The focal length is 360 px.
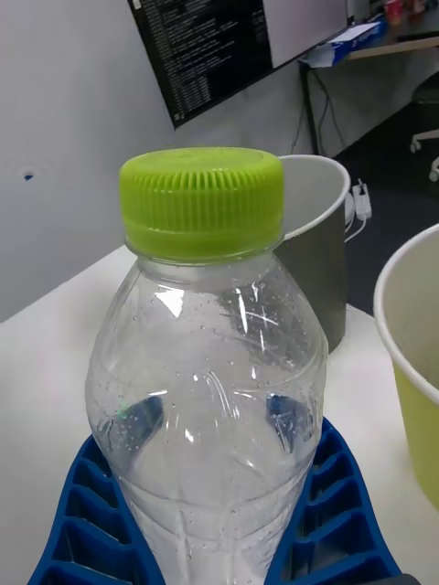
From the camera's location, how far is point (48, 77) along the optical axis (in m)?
1.395

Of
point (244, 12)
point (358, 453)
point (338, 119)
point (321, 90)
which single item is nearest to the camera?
point (358, 453)

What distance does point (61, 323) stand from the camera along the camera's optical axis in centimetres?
78.6

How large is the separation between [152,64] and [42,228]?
827 mm

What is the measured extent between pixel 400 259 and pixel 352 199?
191.4cm

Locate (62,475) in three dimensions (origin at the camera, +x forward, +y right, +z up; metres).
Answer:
(0.498, -0.214, -0.253)

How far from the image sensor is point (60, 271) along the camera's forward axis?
1.718 meters

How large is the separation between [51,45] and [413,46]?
1.462 m

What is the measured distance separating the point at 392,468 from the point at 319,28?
1983 millimetres

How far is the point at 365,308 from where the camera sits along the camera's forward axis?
1.452 meters

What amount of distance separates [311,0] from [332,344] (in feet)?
5.970

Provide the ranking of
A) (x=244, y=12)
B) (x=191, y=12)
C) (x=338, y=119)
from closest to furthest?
(x=191, y=12), (x=244, y=12), (x=338, y=119)

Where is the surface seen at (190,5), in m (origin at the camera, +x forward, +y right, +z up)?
(1.351, -0.095, 1.107)

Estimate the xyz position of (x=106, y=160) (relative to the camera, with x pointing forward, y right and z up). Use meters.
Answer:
(1.640, -0.500, 0.619)

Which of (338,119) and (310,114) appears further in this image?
(338,119)

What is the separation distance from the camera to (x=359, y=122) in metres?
2.483

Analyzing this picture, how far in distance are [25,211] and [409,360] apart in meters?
1.626

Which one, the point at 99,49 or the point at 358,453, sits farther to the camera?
the point at 99,49

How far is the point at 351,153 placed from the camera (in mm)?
2482

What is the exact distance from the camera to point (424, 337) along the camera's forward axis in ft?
1.044

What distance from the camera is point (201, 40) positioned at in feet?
4.648

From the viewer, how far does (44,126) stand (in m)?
1.453

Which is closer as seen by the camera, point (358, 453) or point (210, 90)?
point (358, 453)
